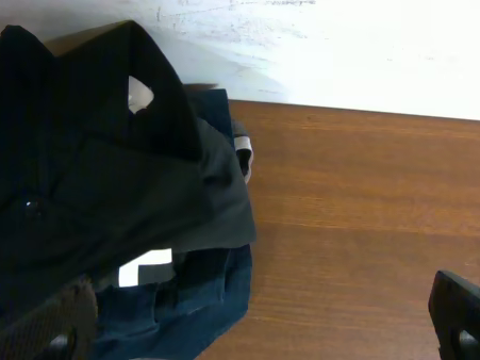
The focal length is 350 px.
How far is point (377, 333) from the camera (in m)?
0.364
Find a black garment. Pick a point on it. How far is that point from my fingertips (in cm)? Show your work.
Where the fingertips would meet: at (262, 291), depth ≈ 9.5 cm
Black garment: at (69, 187), depth ≈ 25.8 cm
Forward = object depth - fingertip depth = 25.8 - 9.5 = 16.3 cm
Right of the fingertips ≈ -14.6 cm
Down from the fingertips ≈ -1.9 cm
Distance = √(forward² + right² + down²) = √(16.3² + (-14.6)² + (-1.9)²) = 22.0 cm
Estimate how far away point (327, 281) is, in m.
0.376
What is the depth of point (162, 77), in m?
0.286
